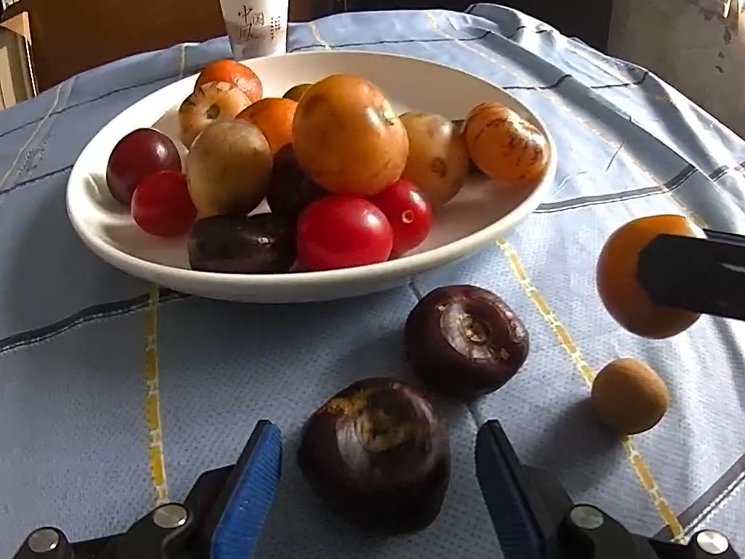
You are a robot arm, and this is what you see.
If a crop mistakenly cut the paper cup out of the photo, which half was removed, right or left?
left
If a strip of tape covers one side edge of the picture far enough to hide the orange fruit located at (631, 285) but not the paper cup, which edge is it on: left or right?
right
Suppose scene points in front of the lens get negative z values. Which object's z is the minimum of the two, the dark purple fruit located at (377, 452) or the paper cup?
the paper cup
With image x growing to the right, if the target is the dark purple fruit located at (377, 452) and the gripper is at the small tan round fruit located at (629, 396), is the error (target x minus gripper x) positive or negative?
negative
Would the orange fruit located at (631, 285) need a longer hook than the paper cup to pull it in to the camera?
no
